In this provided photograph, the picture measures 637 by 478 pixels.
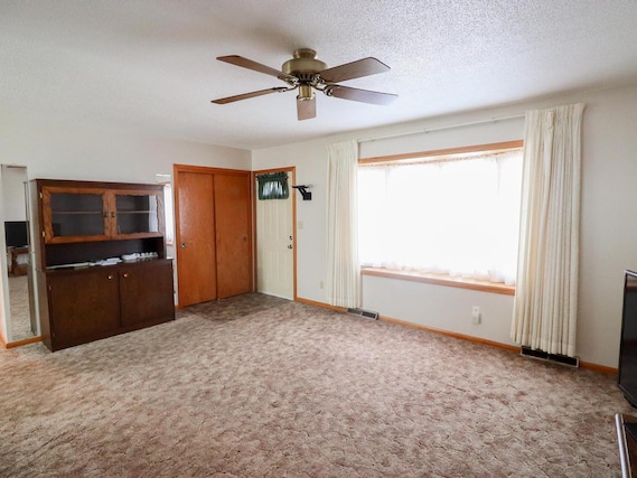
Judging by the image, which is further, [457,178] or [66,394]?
[457,178]

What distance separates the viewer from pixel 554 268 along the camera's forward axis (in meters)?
2.98

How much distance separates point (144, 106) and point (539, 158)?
384cm

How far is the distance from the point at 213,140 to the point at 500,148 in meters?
3.86

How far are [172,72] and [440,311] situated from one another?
3.53 m

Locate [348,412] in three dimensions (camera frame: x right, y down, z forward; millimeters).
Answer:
(222, 1260, 2406)

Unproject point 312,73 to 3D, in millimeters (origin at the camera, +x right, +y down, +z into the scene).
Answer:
(-32, -1021, 2049)

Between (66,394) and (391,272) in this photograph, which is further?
(391,272)

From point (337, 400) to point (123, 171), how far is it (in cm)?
385

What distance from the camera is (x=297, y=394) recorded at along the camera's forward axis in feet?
8.70

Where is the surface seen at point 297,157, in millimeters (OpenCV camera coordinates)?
(-325, -1274, 5195)

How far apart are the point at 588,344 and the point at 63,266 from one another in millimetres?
5415

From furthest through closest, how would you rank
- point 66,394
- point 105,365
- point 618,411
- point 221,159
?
point 221,159 → point 105,365 → point 66,394 → point 618,411

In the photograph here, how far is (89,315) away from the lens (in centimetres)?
374

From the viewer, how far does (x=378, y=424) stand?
2260 mm

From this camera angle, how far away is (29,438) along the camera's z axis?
221 centimetres

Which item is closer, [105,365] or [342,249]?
[105,365]

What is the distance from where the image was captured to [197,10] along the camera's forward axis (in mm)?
1710

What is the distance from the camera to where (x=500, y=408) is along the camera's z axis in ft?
7.92

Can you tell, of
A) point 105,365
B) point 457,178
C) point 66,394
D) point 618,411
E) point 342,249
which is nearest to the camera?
point 618,411

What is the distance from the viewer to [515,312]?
3.22 meters

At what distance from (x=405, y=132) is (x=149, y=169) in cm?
344

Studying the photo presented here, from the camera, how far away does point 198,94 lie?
2.97 metres
